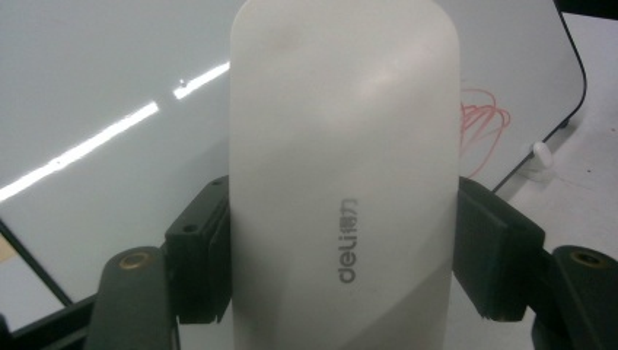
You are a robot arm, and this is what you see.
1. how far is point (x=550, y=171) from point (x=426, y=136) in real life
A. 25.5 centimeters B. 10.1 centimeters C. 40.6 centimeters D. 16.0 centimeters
A.
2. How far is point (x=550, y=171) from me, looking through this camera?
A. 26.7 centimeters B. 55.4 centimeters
A.
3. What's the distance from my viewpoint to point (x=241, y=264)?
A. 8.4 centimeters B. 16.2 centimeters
A.
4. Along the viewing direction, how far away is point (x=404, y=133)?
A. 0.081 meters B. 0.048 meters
A.
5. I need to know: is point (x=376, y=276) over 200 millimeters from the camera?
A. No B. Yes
A.
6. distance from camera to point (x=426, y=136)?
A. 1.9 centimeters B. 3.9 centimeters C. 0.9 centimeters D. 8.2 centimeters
D.
